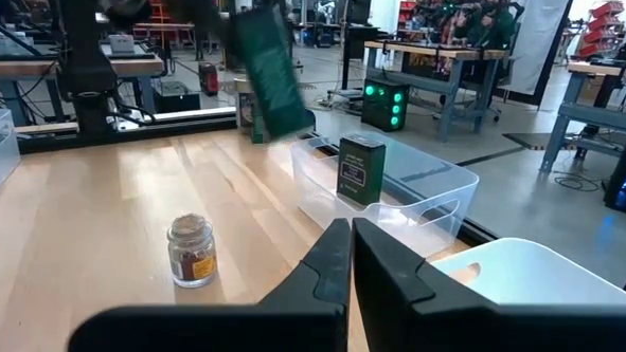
estimated depth of the spot at [623, 112] - 233.9 centimeters
estimated depth of the spot at [598, 134] - 288.3 centimeters
estimated depth of the spot at [451, 337] - 4.3 centimeters
